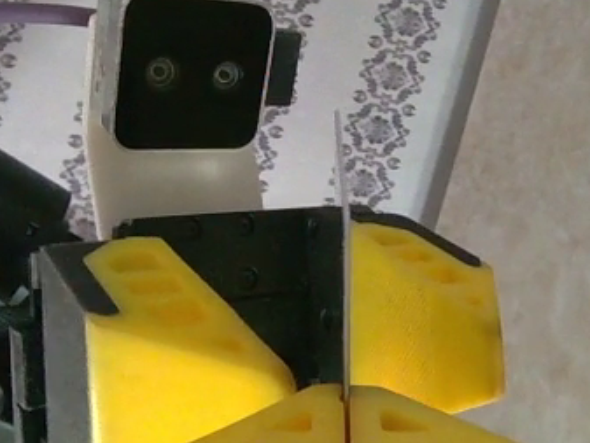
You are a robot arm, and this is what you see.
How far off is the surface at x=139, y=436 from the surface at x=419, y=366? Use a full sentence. Measured in 3D, the distance from the surface at x=419, y=366 to the surface at x=139, y=436 is 6.7 centimetres.
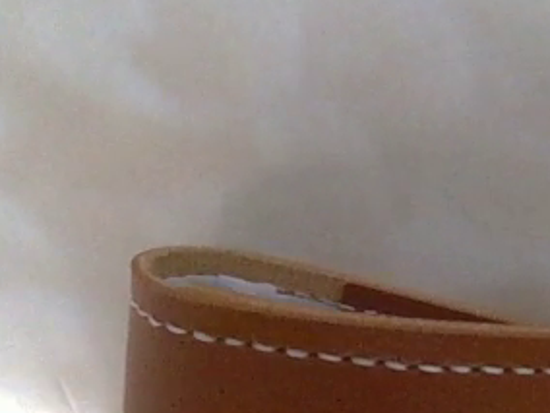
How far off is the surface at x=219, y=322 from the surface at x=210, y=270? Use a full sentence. Measured in 3D, the distance from the surface at x=210, y=270 to the surface at x=219, y=322 is 1.9 centimetres.
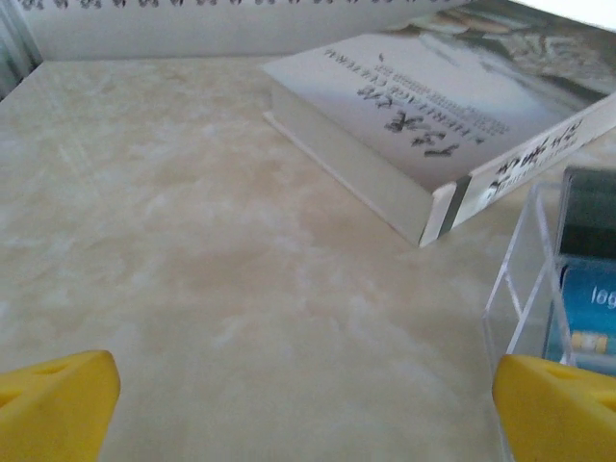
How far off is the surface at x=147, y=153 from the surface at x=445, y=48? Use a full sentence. Measured in 3D, the distance from the surface at x=445, y=48 to the surface at x=147, y=153 is 23.8 centimetres.
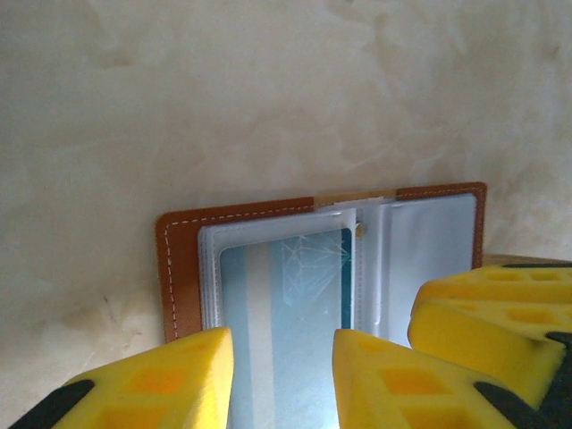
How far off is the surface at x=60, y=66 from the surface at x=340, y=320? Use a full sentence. Measured in 3D, the distance from the surface at x=340, y=320 to the surface at x=60, y=66 is 12.4 centimetres.
